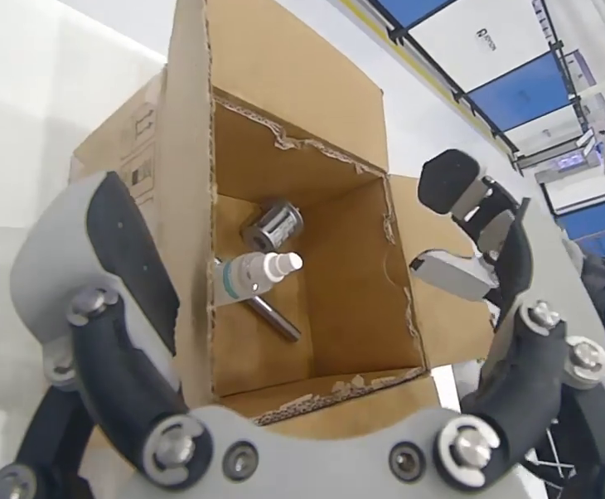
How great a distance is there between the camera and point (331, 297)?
1.712 ft

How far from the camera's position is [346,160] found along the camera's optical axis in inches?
16.69

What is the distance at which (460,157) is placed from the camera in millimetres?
301

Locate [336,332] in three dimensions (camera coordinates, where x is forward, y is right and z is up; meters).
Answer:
(0.513, 0.044, -0.102)

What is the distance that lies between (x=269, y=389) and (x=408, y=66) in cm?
329.1

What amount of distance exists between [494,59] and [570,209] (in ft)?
13.390

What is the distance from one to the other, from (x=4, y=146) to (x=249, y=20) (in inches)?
9.17

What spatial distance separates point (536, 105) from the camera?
4.231 metres

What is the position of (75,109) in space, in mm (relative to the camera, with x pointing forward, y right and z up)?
(373, -222, 134)

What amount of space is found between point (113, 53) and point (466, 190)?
0.396 m

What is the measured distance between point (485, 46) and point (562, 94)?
161.5 cm

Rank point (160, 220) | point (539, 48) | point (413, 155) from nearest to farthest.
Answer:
point (160, 220) → point (413, 155) → point (539, 48)

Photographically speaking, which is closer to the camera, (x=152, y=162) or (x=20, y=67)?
(x=152, y=162)

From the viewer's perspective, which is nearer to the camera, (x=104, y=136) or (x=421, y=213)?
(x=104, y=136)

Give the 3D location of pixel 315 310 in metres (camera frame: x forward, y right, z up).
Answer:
(0.539, 0.018, -0.078)

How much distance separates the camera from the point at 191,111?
0.219 meters

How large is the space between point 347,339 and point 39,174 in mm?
368

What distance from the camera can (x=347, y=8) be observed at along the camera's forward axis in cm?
247.1

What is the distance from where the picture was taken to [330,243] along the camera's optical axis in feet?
1.740

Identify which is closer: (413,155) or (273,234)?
(273,234)

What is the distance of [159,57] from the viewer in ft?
1.513

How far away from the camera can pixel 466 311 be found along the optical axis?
524 millimetres

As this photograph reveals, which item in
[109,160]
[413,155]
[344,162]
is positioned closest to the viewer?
[109,160]
